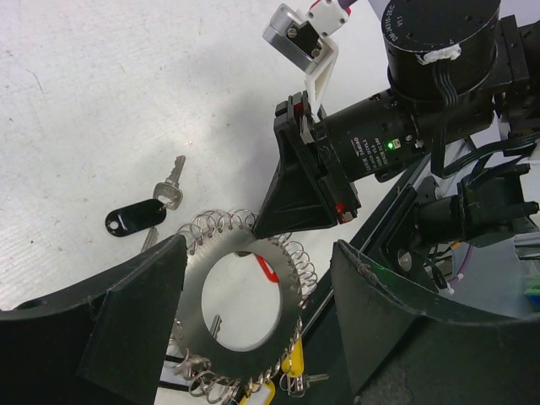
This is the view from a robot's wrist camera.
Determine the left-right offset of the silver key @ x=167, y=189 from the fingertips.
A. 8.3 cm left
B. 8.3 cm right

A

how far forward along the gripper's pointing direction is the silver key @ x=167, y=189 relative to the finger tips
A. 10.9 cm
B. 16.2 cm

A

